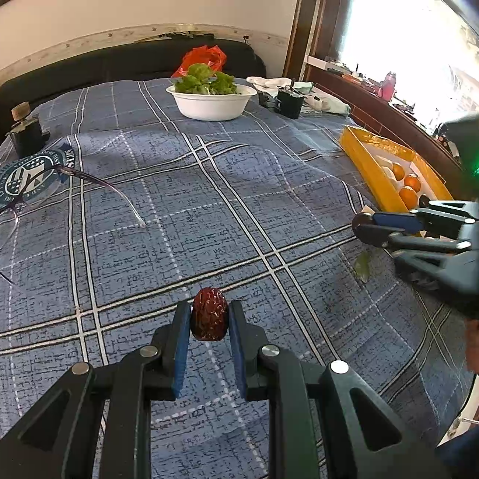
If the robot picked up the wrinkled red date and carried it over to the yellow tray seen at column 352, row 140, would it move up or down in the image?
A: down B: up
B
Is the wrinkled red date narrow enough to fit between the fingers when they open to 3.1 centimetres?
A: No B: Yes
B
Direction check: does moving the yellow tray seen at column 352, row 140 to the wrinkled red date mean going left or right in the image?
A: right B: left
B
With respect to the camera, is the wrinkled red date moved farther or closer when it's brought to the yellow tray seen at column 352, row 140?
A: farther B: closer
A
